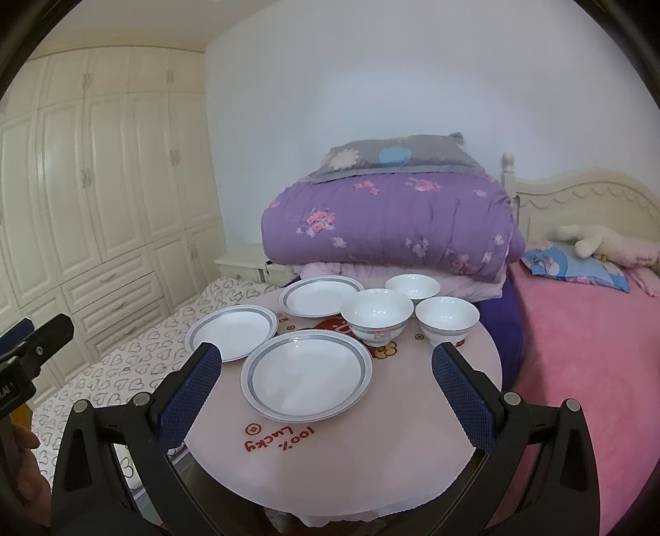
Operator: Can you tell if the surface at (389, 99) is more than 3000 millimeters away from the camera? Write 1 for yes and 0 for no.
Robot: 0
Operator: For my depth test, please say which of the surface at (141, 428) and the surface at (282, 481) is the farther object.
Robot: surface at (282, 481)
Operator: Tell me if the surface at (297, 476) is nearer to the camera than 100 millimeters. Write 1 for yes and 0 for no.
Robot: 0
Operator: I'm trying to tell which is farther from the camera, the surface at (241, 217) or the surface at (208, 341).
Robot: surface at (241, 217)
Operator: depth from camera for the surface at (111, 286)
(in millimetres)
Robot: 1355
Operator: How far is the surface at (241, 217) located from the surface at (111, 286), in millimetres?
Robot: 1272
